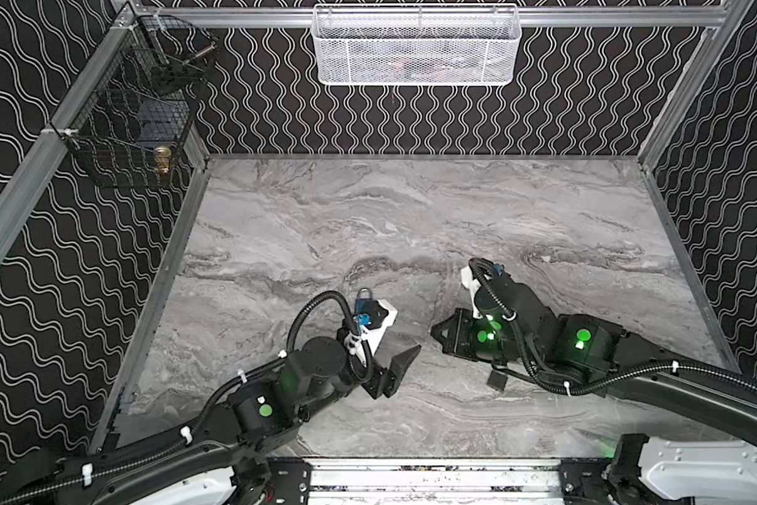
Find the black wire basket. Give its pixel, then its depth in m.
(145, 88), 1.012 m
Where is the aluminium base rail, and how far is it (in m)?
(443, 490), 0.769 m
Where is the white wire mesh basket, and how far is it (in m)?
(385, 38), 0.605 m
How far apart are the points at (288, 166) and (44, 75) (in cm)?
55.6
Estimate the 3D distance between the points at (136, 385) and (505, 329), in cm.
71.7
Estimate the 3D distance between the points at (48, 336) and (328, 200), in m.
0.59
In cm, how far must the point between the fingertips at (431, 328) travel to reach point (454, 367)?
18.2
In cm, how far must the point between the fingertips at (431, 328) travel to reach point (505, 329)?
20.8
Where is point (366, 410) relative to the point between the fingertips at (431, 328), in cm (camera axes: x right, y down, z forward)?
-11.0, 17.0, 9.1
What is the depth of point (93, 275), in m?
0.84
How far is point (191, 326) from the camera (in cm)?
93.4
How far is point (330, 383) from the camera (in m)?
0.57
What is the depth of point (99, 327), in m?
0.86
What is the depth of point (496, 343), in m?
0.62
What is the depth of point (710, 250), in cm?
100.7
